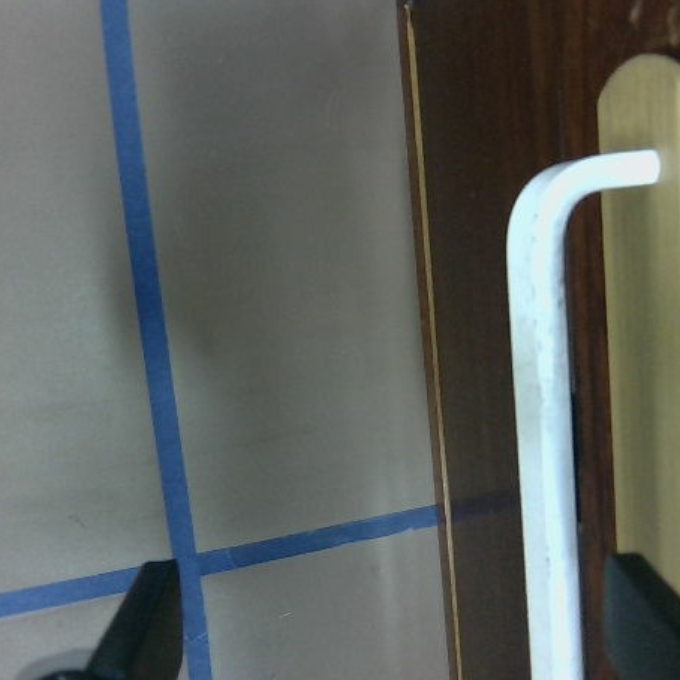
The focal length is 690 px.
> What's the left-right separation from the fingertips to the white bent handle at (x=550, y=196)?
right: 1.4 in
